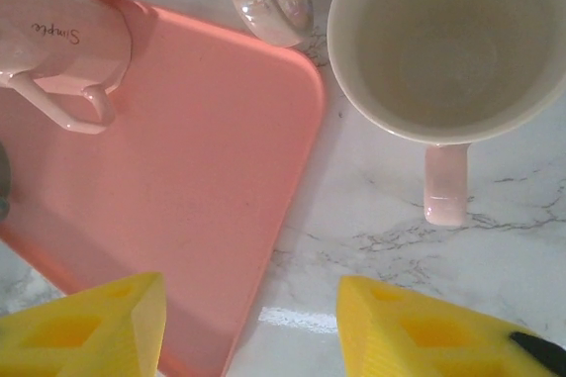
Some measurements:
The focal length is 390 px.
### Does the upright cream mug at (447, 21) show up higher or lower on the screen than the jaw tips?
higher

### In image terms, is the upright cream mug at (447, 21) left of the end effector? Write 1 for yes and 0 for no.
0

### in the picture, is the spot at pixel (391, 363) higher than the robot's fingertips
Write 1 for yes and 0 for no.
0

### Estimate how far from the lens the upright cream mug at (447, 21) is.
210 millimeters

